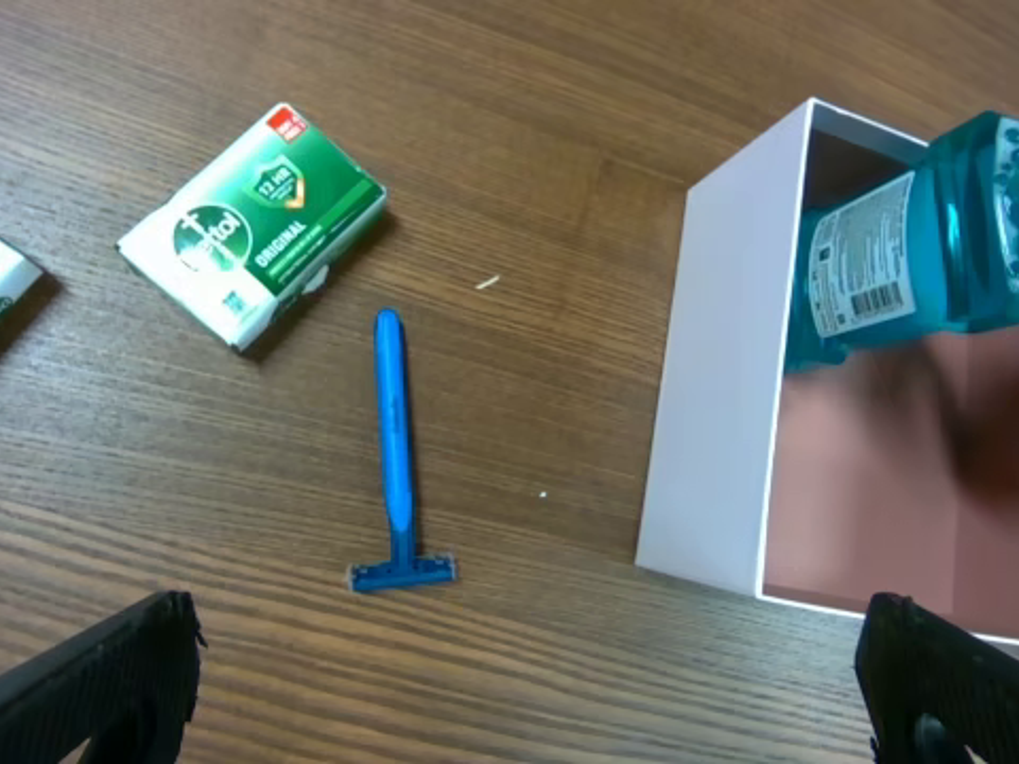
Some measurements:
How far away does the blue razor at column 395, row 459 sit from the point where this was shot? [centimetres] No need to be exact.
28 centimetres
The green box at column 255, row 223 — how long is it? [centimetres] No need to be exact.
9 centimetres
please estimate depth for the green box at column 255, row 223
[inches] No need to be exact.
10 inches
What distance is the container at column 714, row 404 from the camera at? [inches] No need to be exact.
11 inches
